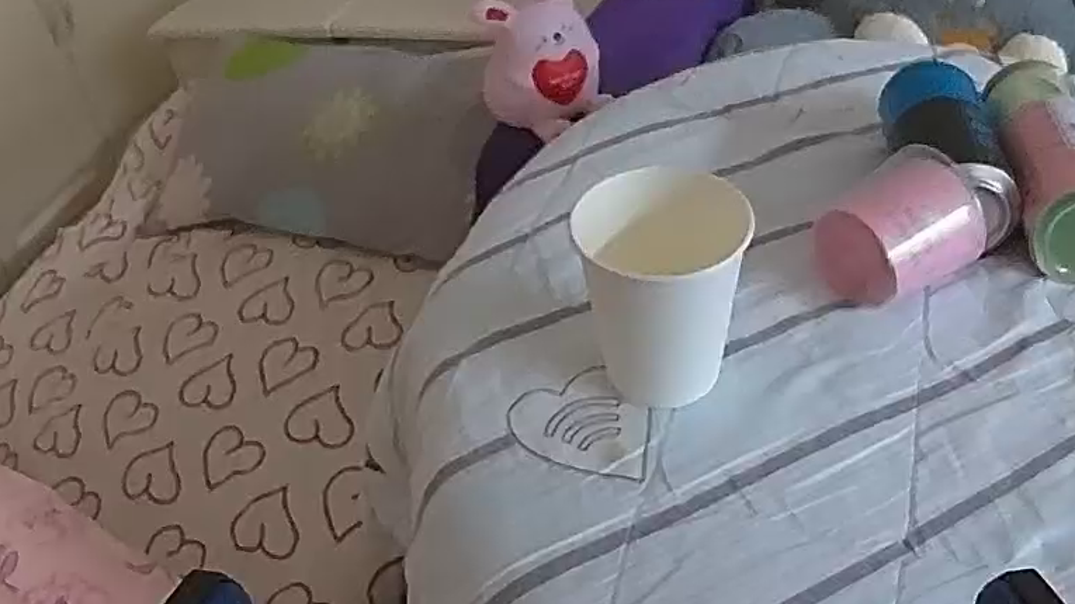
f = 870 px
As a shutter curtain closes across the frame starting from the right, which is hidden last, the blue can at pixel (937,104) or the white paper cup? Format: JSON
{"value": "the white paper cup"}

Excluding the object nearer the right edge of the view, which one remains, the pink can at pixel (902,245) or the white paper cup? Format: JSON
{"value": "the white paper cup"}

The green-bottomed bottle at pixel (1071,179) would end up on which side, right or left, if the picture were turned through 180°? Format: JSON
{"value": "left"}

